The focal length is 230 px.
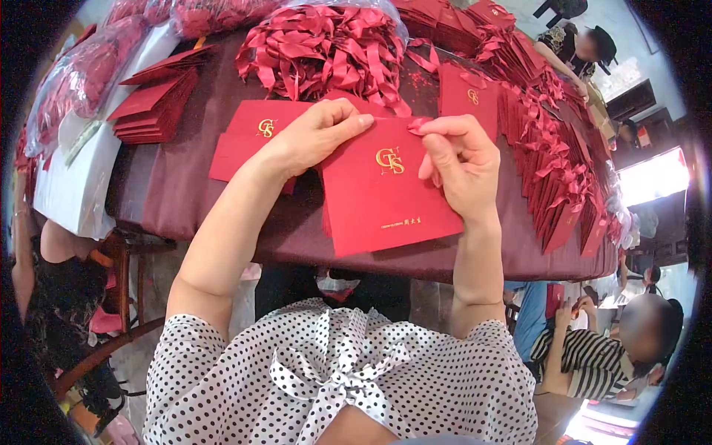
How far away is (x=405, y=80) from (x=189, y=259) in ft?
1.53

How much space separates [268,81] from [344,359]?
38.9cm

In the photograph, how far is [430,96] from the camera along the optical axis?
0.38 meters

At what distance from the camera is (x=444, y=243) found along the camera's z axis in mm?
335

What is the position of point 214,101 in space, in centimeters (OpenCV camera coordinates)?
(-24.0, -20.4, 29.0)

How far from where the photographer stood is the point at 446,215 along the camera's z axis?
228 mm

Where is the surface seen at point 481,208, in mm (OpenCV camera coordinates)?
(118, -13, 191)

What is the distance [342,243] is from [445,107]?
316mm

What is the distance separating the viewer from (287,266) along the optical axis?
51.0 cm

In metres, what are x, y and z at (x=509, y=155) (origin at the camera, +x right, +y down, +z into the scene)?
(0.343, -0.147, 0.406)

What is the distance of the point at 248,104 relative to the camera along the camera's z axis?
0.973ft

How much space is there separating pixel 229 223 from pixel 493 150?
0.26 metres

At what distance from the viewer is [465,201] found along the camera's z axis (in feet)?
0.62

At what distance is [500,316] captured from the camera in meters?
0.28

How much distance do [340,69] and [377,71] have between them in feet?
0.20

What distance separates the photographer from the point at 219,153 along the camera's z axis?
27.3cm

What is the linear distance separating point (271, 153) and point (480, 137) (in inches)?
7.27

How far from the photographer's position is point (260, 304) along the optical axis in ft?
1.64
